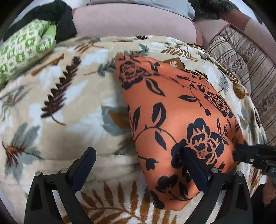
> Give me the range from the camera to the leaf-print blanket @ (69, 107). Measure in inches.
Roughly 6.5 in
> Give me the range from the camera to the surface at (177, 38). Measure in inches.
Roughly 15.4 in
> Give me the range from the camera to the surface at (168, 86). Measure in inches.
Roughly 5.2 in
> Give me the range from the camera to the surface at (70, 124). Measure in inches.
Roughly 5.9 in
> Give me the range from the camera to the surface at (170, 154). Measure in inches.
Roughly 3.7 in
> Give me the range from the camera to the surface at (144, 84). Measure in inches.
Roughly 5.2 in
